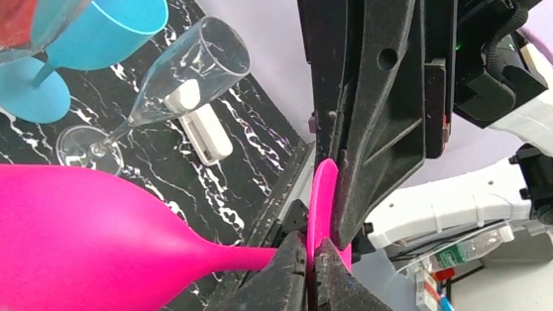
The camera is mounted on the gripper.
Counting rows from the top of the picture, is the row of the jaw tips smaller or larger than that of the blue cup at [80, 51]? The row number is larger for the jaw tips.
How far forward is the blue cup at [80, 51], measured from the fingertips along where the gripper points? 21.9 cm from the fingertips.
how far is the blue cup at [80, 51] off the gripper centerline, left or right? Around 18.6 cm to the left.
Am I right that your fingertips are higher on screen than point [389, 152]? No.
